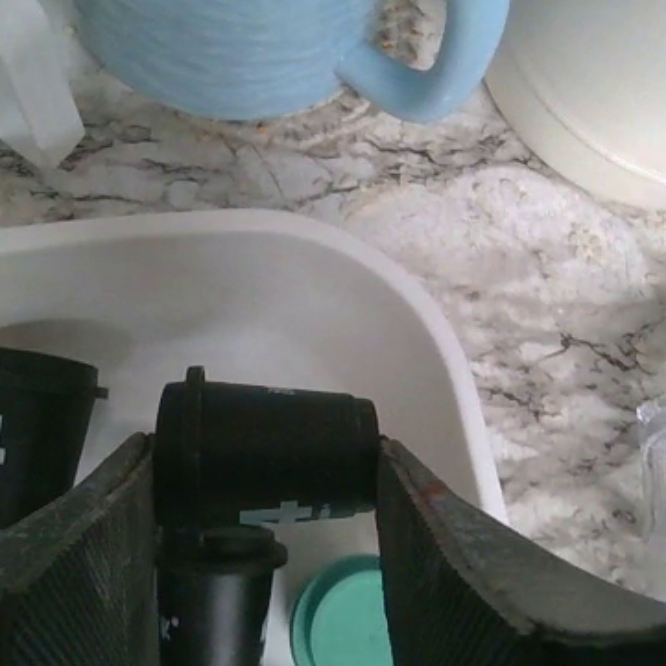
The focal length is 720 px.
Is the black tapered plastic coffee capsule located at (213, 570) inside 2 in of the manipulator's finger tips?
yes
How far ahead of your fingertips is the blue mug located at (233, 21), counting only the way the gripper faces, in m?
0.107 m
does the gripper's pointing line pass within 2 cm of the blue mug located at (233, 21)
no
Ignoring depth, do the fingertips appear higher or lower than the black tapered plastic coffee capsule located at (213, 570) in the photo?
higher
